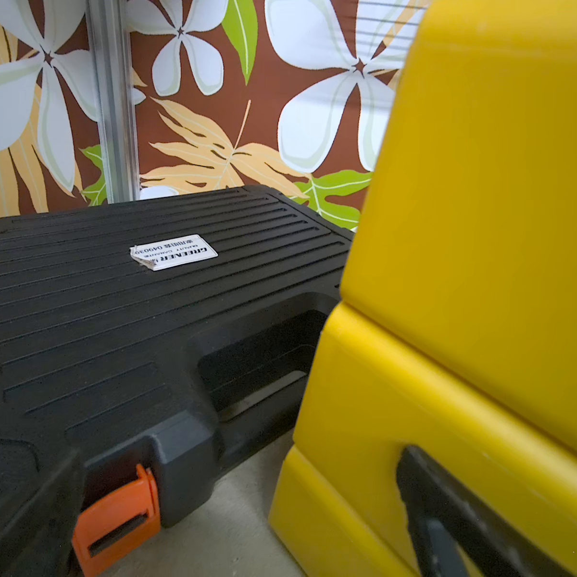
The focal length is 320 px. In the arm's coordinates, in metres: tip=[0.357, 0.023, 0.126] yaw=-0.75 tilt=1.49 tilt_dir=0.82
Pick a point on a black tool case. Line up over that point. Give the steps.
Black tool case: at (83, 365)
Going straight down, the gripper lands at: (235, 531)
Gap right in the image: about -0.080 m
Gap up in the image: about 0.066 m
Image right, in the arm's axes = (cos(yaw), sin(yaw)) = (cos(-0.75), sin(-0.75)) = (0.732, -0.682)
Image up, in the arm's axes = (-sin(yaw), cos(yaw)) = (0.682, 0.732)
Move = gap right * image right + gap up * image up = -0.080 * (0.732, -0.682) + 0.066 * (0.682, 0.732) = (-0.014, 0.103) m
Target = tip + move = (0.357, 0.023) + (-0.014, 0.103) = (0.343, 0.126) m
Length of the move = sqrt((-0.014)^2 + 0.103^2) = 0.104 m
Lined up to begin with (within 0.02 m)? 0.104 >= 0.02, so no
